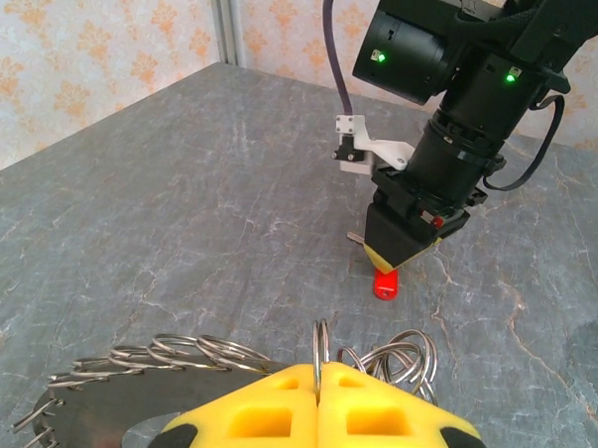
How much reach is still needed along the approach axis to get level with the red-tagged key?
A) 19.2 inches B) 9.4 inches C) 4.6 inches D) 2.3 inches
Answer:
B) 9.4 inches
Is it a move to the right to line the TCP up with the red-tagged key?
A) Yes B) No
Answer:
A) Yes
